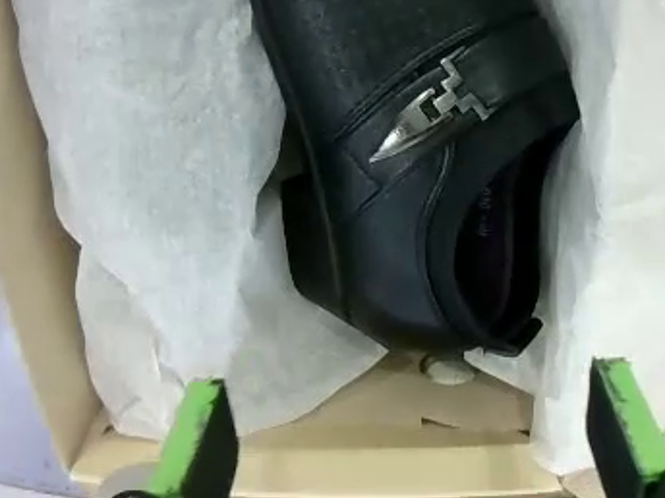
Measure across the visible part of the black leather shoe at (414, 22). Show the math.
Physical span ≈ 9.4 cm
Opposite edges: (266, 44), (536, 5)
Apparent span = √((536 − 266)² + (44 − 5)²) = 273 px
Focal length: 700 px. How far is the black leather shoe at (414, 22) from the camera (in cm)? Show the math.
Distance from the camera = focal length × physical span ÷ apparent span = 700 × 9.4 ÷ 273 = 24.1 cm
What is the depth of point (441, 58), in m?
0.231
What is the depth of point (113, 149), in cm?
22.8
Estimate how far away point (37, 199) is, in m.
0.251
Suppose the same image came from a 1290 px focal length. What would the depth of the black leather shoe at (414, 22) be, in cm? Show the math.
Distance from the camera = focal length × physical span ÷ apparent span = 1290 × 9.4 ÷ 273 = 44.4 cm
